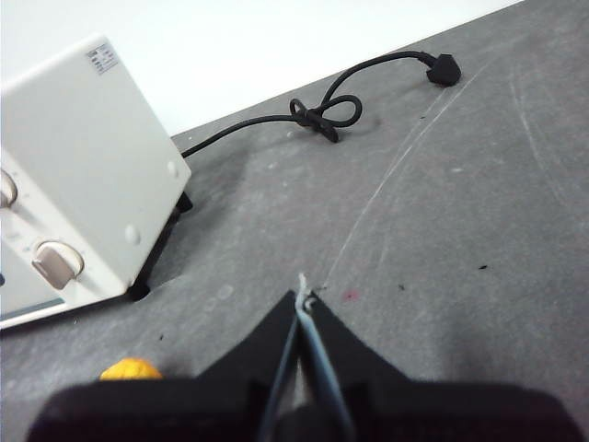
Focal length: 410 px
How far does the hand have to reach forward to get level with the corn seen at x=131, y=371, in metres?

0.098

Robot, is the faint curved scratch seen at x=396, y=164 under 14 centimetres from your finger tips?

No

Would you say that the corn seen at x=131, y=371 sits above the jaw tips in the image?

No

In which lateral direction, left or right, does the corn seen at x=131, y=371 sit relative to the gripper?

left

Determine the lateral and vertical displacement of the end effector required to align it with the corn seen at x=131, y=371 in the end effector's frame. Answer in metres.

left 0.108, down 0.114

